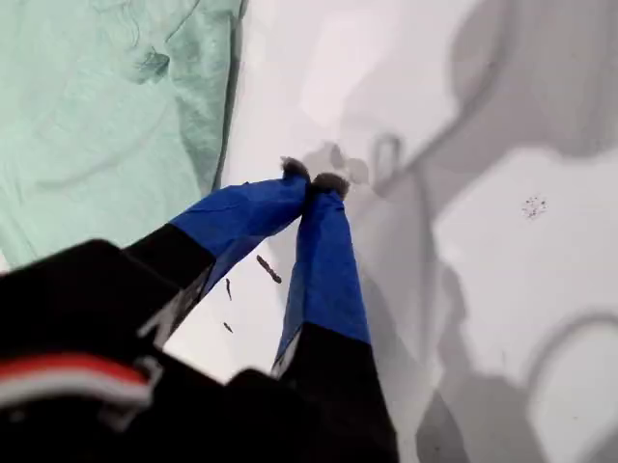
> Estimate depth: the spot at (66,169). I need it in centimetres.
Roughly 28.8 centimetres from the viewpoint.
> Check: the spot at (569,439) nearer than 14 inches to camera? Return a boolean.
true
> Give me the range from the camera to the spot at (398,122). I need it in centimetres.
That's 16.0 centimetres.
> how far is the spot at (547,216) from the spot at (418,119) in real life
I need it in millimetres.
About 49 millimetres apart.
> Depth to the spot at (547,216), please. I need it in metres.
Roughly 0.139 metres from the viewpoint.
